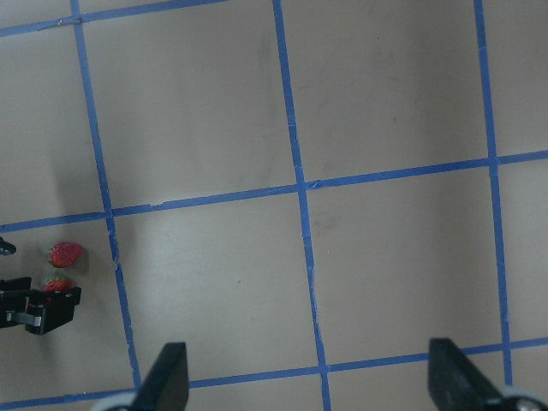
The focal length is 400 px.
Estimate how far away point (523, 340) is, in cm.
50.9
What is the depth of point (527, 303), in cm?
50.4
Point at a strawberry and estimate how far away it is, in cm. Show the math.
Pixel: (63, 254)
Endpoints: (65, 242), (65, 266)
Apparent size = 266 - 242 = 24 px
Actual size ≈ 2.9 cm
Depth = focal length × actual size / apparent size = 400 × 2.9 / 24 = 48.3 cm
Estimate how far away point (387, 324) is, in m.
0.51
